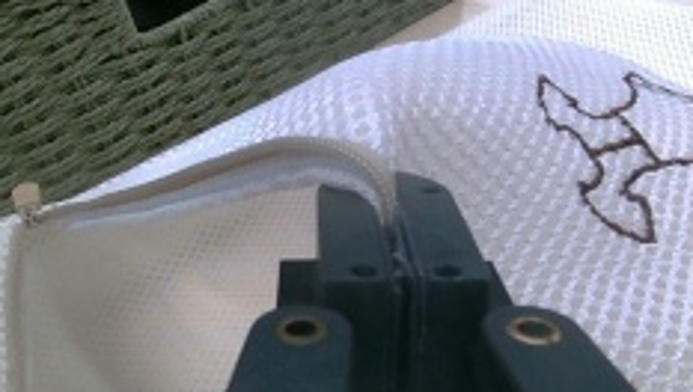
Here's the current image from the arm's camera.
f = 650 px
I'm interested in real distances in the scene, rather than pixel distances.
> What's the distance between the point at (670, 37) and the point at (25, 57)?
roughly 13.0 in
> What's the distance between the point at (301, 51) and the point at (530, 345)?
roughly 12.0 in
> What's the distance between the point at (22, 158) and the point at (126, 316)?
roughly 5.9 in
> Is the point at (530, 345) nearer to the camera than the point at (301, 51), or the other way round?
the point at (530, 345)
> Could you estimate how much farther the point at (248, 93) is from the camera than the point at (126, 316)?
roughly 7.1 in
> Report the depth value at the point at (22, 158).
roughly 10.9 in
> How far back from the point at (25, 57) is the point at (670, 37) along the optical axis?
roughly 4.1 in
